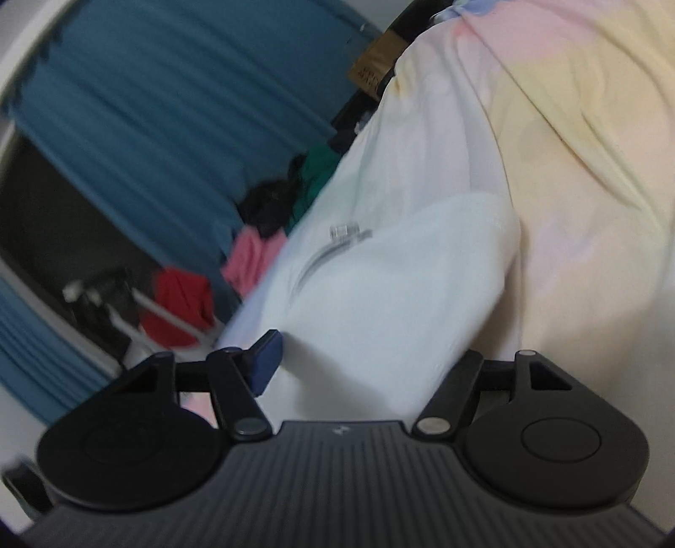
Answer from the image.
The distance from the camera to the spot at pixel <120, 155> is 115 centimeters.
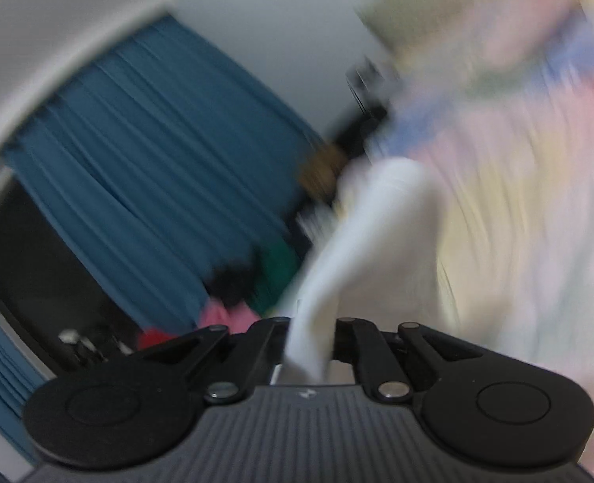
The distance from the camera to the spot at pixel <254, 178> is 170 centimeters.
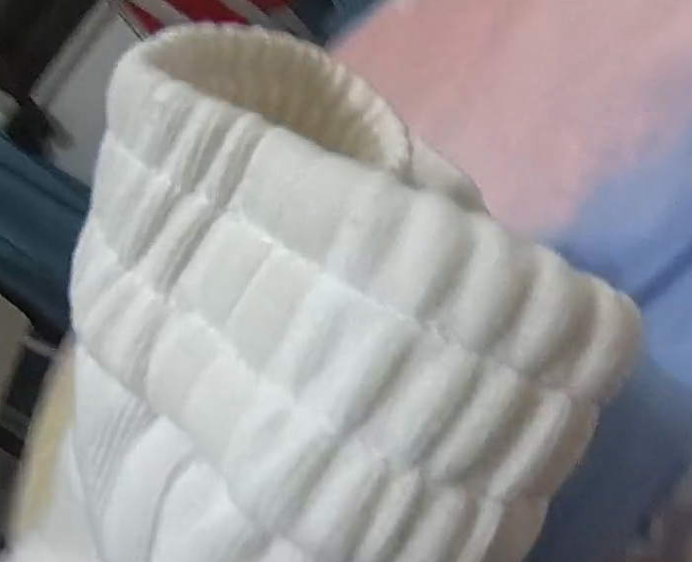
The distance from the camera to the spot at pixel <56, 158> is 193 centimeters.
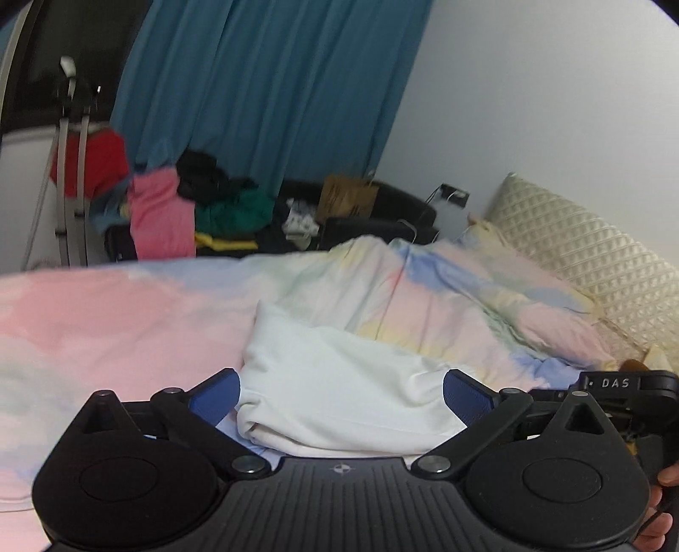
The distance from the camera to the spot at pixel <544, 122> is 108 centimeters.
